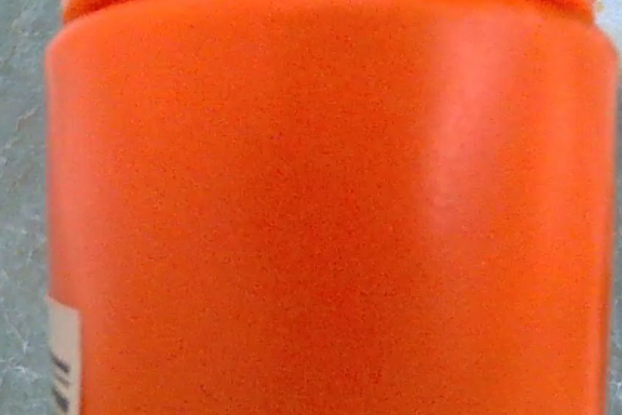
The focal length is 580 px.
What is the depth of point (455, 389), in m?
0.048
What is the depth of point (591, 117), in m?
0.052
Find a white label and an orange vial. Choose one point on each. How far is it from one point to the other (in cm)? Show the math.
White label: at (65, 319), depth: about 5.5 cm
Orange vial: at (332, 74), depth: about 4.4 cm
Gap in the image plane: about 3.2 cm
Depth gap = 5.5 - 4.4 = 1.1 cm
Straight-line distance = sqrt(gap in the image plane^2 + depth gap^2) = sqrt(3.2^2 + 1.1^2) = 3.4 cm
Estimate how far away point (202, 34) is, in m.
0.045
